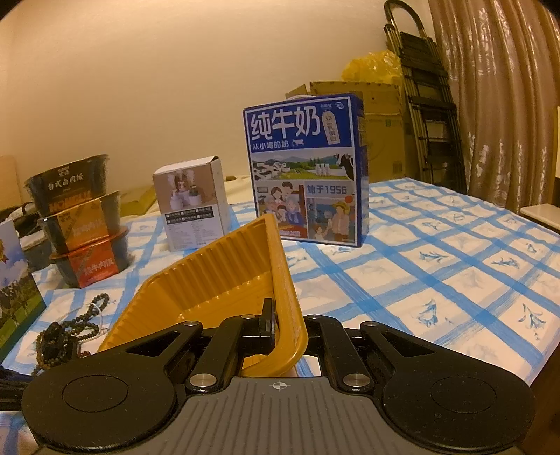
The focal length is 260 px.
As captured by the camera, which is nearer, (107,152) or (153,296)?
(153,296)

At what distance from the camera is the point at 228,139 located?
1.250 metres

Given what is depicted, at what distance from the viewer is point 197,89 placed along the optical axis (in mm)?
1117

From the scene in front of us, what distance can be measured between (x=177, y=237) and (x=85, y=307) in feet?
0.845

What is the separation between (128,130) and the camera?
1.088 metres

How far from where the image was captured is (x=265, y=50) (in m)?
1.121

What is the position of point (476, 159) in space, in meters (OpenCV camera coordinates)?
(1.298, -0.544, 1.307)

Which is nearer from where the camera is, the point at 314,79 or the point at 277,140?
the point at 277,140

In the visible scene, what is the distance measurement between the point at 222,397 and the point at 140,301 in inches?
10.54

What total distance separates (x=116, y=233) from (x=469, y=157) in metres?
1.959

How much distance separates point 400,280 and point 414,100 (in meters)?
1.387

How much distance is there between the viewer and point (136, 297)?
27.2cm

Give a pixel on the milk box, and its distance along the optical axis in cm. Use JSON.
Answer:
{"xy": [308, 168], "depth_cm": 46.7}

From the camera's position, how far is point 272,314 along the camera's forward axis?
112 mm

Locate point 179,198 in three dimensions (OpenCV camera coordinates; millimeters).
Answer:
(-211, -91, 519)

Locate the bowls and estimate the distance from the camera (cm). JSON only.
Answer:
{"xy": [83, 230], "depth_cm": 42.4}

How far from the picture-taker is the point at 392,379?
54 mm

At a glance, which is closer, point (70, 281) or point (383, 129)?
point (70, 281)

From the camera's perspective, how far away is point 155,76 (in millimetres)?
1028
